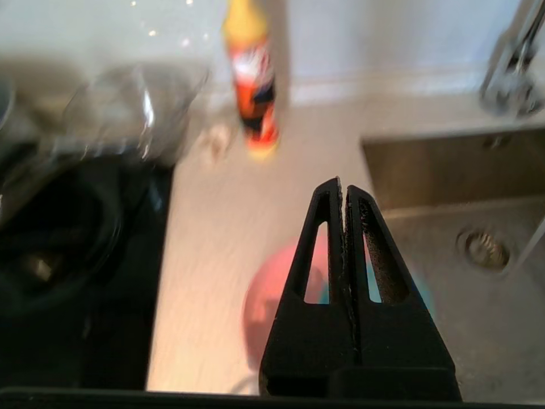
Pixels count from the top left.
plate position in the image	column 268, row 295
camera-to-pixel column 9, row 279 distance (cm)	47.3
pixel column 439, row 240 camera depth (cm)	69.1
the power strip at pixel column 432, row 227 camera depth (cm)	Power strip not visible.
